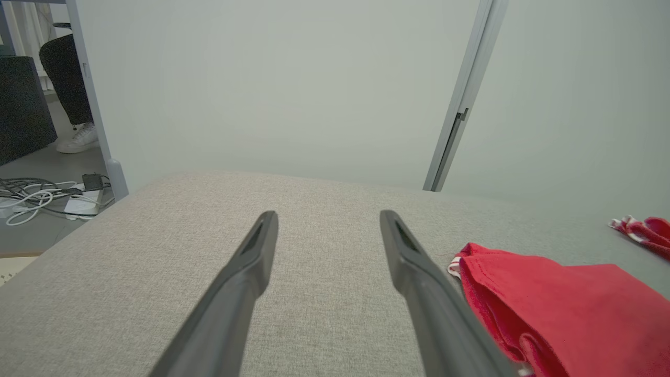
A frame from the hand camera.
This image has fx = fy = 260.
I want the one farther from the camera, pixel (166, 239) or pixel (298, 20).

pixel (298, 20)

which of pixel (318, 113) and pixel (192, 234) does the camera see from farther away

pixel (318, 113)

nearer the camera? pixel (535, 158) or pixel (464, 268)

pixel (464, 268)

